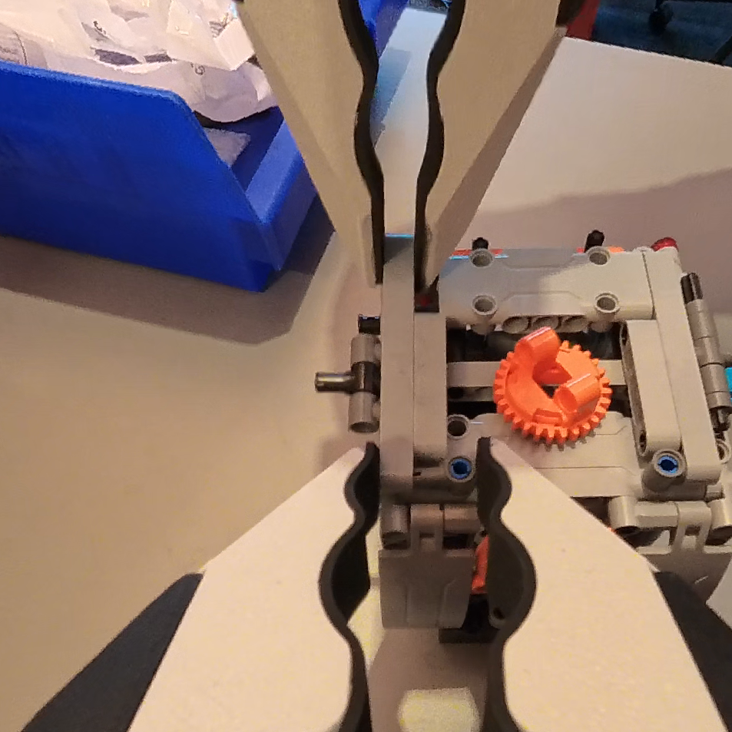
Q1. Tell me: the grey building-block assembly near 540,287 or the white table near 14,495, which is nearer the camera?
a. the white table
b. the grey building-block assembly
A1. b.

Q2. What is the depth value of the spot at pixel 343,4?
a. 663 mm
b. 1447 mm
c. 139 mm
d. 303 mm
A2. c.

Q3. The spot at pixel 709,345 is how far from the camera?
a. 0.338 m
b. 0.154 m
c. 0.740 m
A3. b.

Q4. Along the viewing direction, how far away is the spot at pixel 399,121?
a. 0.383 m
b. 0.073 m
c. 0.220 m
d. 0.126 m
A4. a.

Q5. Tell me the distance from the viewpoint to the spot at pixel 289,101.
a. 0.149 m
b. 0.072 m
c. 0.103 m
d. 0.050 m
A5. a.

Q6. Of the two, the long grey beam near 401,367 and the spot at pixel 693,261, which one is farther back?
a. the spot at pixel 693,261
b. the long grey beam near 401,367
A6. a.

